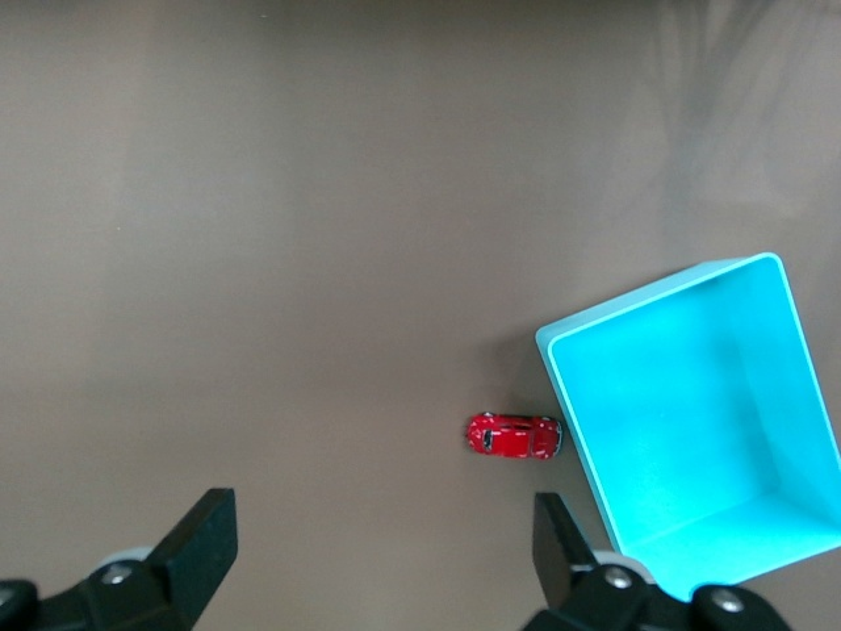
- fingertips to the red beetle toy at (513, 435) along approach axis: 0.398 m
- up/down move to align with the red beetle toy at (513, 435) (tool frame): 0.121 m down
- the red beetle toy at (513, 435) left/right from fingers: 0.116 m right
